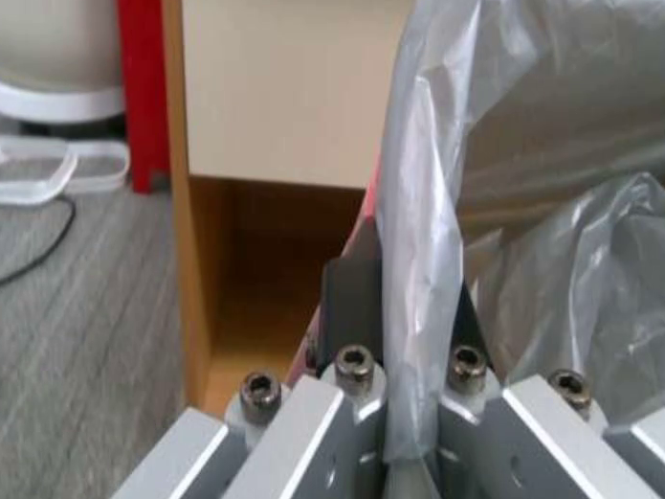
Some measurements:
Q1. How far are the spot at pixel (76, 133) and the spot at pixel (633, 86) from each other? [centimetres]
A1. 105.3

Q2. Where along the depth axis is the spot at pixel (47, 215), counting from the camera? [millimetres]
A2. 805

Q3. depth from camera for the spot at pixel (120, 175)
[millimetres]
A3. 894

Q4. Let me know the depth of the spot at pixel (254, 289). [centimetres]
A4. 61.7

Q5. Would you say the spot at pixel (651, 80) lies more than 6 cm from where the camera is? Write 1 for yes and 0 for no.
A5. 1

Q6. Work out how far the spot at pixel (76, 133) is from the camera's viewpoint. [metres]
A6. 0.978

